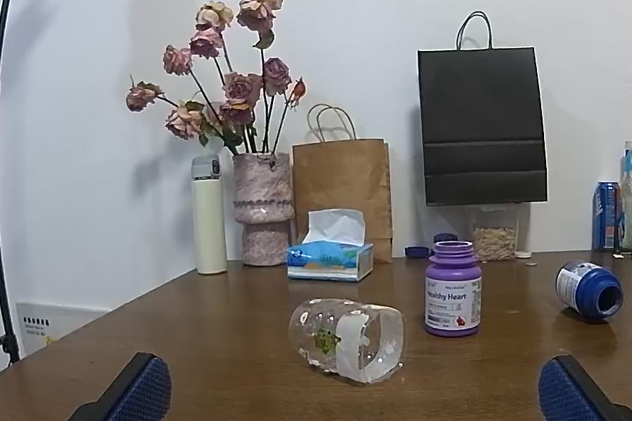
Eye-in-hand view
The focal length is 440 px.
Question: To crop away whatever lies beyond the blue bottle at column 589, row 290, on the side opposite the purple bottle at column 453, row 288, which edge of the image would you trim, left or right?
Answer: right

Question: If x were measured rightward from the left edge, which of the purple bottle at column 453, row 288 and the image centre would have the higher x, the object or the centre?
Answer: the object

Question: If this photo were rotated 180 degrees, would the blue bottle at column 589, row 290 end up right of centre?
Answer: no

